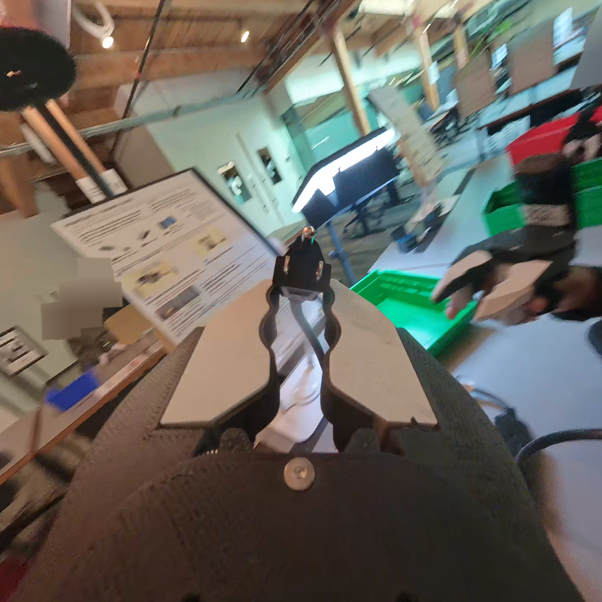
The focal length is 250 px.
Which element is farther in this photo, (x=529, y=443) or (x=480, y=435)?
(x=529, y=443)

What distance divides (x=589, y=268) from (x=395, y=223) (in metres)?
3.562

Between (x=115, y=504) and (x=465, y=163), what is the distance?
5.244 m

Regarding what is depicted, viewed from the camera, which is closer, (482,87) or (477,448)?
(477,448)

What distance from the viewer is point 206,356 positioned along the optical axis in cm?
8.1

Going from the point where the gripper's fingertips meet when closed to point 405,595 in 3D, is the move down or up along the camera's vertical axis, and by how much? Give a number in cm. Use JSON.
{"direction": "down", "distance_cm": 5.2}

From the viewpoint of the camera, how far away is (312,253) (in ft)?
0.373

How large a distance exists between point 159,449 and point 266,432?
1.930 ft

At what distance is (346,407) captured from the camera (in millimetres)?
68

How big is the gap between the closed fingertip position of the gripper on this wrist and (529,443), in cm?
37.5

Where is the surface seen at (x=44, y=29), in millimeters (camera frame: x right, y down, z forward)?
(-1546, -1630, 1519)

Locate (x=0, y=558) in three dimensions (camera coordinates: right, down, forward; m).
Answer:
(-1.933, 1.659, 1.626)

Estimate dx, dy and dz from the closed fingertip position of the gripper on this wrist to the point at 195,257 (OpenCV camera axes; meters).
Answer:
(-0.210, -0.078, 0.358)

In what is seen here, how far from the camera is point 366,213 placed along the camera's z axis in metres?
3.893

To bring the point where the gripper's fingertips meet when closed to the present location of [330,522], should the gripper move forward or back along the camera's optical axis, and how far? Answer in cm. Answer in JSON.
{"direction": "back", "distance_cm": 10.1}

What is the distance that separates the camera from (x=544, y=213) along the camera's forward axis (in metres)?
0.277

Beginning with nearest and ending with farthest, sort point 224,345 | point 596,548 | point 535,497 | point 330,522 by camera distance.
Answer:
point 330,522, point 224,345, point 596,548, point 535,497

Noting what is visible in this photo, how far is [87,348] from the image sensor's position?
1946mm

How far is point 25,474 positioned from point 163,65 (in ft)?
17.393

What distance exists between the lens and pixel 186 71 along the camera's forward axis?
3.912 meters

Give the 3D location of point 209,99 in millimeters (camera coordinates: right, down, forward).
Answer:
(-1687, -3712, 4647)

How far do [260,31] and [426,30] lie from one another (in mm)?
3258

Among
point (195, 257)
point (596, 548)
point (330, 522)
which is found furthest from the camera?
point (195, 257)

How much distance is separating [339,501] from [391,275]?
734 mm

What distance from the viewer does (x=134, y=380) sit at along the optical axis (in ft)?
4.701

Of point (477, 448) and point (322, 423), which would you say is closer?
point (477, 448)

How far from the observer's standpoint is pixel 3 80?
885 millimetres
